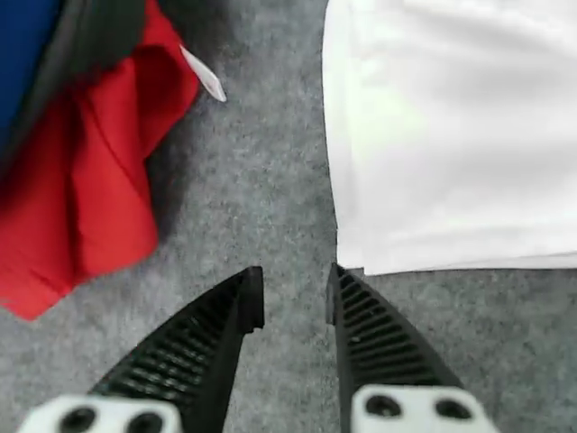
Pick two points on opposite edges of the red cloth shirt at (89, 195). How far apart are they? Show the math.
Actual size ~ 10.6 cm
Edges: (17, 315), (179, 48)
Apparent size = sqrt((179 - 17)**2 + (315 - 48)**2) = 312 px
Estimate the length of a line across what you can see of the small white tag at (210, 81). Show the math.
Actual size ~ 2.0 cm
Edges: (185, 48), (225, 101)
Apparent size = sqrt((225 - 185)**2 + (101 - 48)**2) = 66 px
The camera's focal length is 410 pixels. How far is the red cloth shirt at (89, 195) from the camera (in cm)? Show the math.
Distance from the camera = focal length * actual size / apparent size = 410 * 10.6 / 312 = 13.9 cm
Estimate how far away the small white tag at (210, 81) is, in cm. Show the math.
Distance from the camera = focal length * actual size / apparent size = 410 * 2.0 / 66 = 12.4 cm
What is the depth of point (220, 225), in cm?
16.0
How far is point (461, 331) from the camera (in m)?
0.17
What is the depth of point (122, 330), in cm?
16.8
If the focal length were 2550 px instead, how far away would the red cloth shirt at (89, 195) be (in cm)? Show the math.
Distance from the camera = focal length * actual size / apparent size = 2550 * 10.6 / 312 = 86.6 cm
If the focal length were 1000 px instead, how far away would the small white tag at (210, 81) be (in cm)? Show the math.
Distance from the camera = focal length * actual size / apparent size = 1000 * 2.0 / 66 = 30.3 cm
